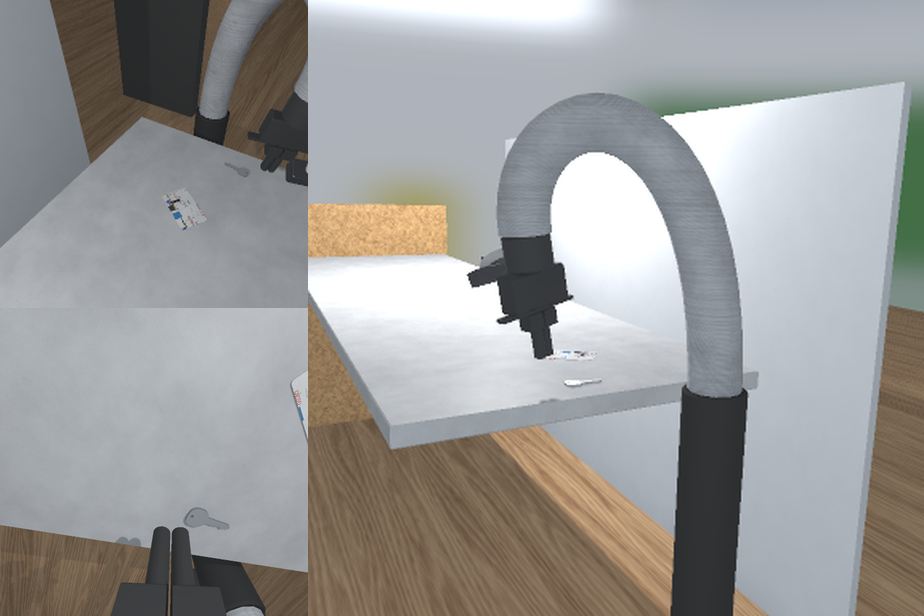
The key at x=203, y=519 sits 18 cm from the camera.
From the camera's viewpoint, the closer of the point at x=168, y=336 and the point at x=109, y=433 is the point at x=168, y=336.
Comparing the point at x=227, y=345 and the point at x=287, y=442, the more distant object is the point at x=287, y=442.
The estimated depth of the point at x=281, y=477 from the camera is 16 cm.
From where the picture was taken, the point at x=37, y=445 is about 14 cm away.
